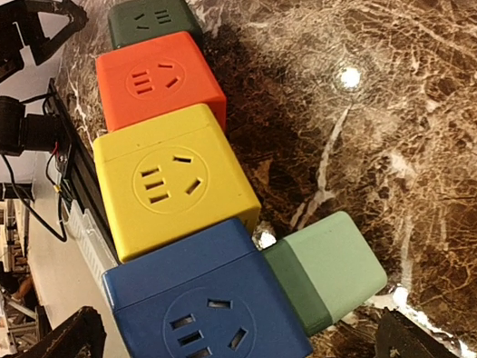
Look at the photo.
Operator: Poking the dark green cube at <139, 20> so it moves away from the image's vertical centre line: left or right side?
Robot: right
Operator: If the blue cube at <207, 320> and the white power strip at <94, 249> swapped places, which one would move leftward in the picture, the white power strip at <94, 249> or the blue cube at <207, 320>?
Robot: the blue cube
Operator: As the wrist camera sees it, which direction, right or left, brings the gripper toward contact with the white power strip at <94, 249>?
Robot: left
Operator: If a fog effect that thickens with distance were added to this image, which of the dark green cube at <139, 20> or the white power strip at <94, 249> would look more washed out?
Robot: the white power strip
Operator: In 'the white power strip at <94, 249> is ___ the camera than the blue cube at <207, 320>', which phrase, farther from or closer to, would make the sentence wrong?
Robot: closer to
